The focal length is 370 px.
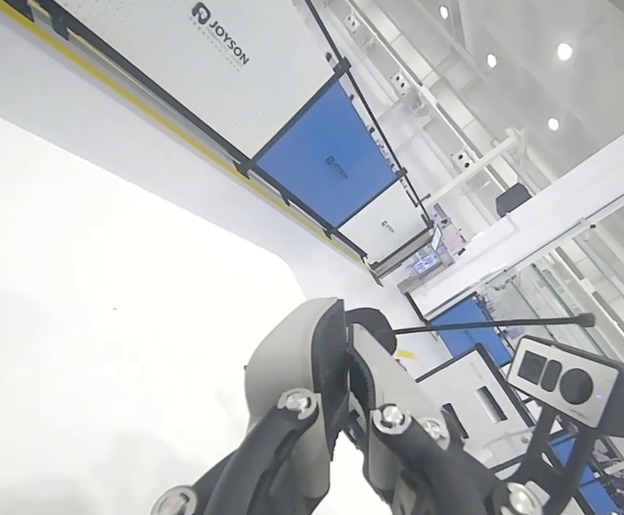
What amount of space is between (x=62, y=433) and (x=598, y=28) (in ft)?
16.009

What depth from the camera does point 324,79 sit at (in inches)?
94.61

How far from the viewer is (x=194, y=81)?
2156 millimetres

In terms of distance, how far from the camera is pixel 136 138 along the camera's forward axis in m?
1.842

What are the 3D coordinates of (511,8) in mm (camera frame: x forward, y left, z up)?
(4378, -2298, 2822)

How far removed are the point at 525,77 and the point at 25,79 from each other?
5.142 m

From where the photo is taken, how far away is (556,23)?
12.792ft

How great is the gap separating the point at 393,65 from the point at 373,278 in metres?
3.439

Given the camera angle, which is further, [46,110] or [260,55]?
[260,55]

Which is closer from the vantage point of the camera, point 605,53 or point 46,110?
point 46,110

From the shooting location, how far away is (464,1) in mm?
4845

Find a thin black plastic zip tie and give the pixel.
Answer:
[490, 325]

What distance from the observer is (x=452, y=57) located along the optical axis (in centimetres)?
565.2

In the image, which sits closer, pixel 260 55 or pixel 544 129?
pixel 260 55

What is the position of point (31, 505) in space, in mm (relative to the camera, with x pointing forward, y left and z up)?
(199, 171, -149)

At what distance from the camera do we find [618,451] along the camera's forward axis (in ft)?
11.999

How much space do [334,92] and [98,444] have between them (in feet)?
8.341

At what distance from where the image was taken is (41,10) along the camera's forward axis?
1781 millimetres
